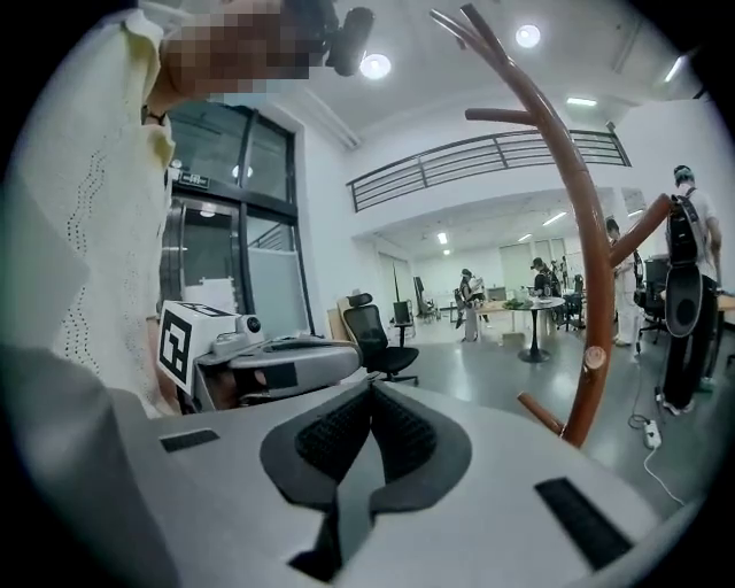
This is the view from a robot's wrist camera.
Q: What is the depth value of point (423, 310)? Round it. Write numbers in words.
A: Six hundred ninety-six centimetres.
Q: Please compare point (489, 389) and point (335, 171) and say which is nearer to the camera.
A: Point (489, 389).
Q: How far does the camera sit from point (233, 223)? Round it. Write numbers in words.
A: One hundred ninety-two centimetres.
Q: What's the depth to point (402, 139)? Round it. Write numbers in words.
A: Three hundred thirty-four centimetres.
